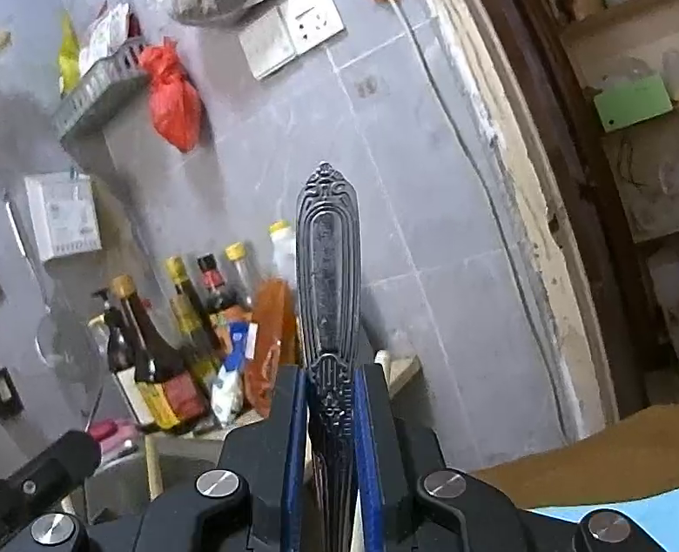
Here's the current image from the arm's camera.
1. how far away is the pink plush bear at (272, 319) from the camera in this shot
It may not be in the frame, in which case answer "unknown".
unknown
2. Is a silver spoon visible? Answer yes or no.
Yes
